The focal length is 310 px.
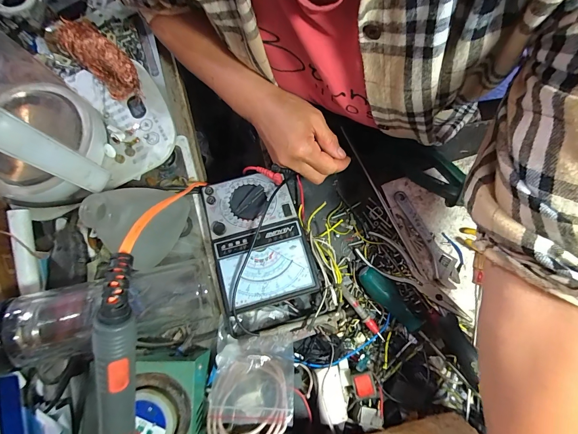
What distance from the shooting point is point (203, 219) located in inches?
15.81

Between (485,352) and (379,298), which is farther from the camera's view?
(379,298)

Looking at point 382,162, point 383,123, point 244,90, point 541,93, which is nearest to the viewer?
point 541,93

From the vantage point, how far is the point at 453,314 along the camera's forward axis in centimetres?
37.9

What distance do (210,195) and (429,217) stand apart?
0.30m

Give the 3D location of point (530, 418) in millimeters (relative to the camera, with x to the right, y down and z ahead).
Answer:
(167, 140, 212)

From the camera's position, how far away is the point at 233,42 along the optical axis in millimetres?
314

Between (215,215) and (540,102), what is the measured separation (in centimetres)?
31.9

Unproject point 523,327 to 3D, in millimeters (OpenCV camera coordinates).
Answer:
(161, 76, 210)

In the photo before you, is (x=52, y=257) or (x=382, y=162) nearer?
(x=52, y=257)

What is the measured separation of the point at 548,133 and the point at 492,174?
0.209 ft

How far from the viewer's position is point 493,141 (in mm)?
235

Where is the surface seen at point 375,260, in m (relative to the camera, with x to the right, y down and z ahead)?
(0.118, 0.060, 0.417)

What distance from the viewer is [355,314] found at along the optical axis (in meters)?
0.39

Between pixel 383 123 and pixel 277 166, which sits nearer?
pixel 383 123

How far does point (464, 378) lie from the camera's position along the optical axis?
1.226 feet

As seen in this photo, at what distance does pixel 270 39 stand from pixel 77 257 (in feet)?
1.05

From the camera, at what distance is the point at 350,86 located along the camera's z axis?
0.29 m

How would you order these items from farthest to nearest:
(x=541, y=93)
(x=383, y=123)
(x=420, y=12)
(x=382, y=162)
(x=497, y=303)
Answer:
(x=382, y=162)
(x=383, y=123)
(x=497, y=303)
(x=420, y=12)
(x=541, y=93)

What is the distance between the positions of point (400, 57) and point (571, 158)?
126mm

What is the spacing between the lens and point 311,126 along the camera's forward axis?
0.35m

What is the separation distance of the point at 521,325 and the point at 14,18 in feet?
2.13

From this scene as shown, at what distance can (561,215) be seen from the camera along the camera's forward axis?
170 mm
